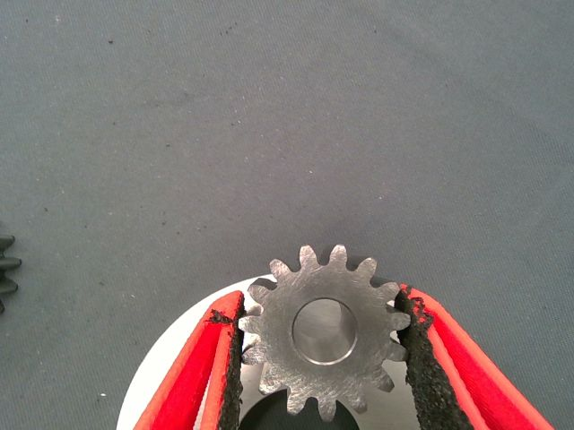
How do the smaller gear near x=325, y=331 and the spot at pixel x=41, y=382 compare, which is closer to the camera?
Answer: the smaller gear near x=325, y=331
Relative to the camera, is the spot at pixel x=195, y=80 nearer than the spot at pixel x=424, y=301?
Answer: nope
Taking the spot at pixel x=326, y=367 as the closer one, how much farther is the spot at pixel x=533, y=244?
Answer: 0.067 metres
